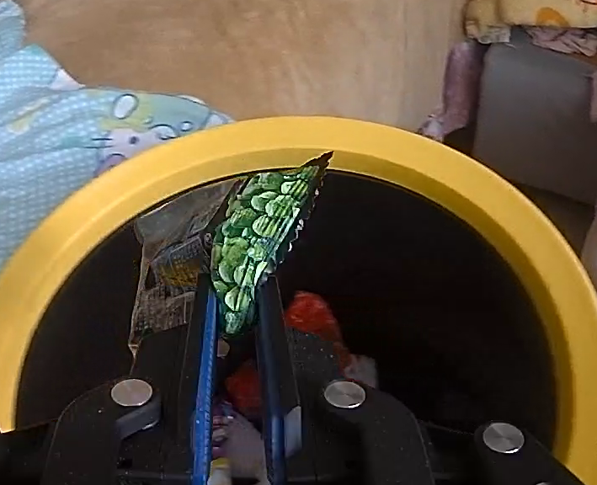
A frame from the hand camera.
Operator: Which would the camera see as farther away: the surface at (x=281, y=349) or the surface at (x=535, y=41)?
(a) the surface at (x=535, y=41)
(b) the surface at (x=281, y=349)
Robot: a
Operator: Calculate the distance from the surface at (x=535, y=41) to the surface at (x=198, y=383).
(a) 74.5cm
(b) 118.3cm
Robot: a
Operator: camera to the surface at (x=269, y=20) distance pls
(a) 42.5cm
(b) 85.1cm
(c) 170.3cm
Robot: a
